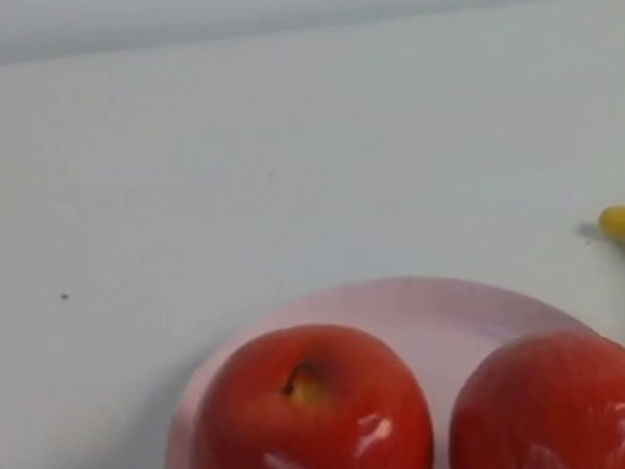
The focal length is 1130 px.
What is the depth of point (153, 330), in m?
0.490
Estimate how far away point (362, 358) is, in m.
0.371
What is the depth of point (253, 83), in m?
0.667
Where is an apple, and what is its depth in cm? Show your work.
Position in the image: (313, 424)
Edges: (191, 450), (432, 450)
Size in pixels = 432 − 191 = 241 px
Physical size ≈ 7.6 cm
Distance from the camera = focal length × physical size ÷ size in pixels = 1130 × 7.6 ÷ 241 = 35.6 cm
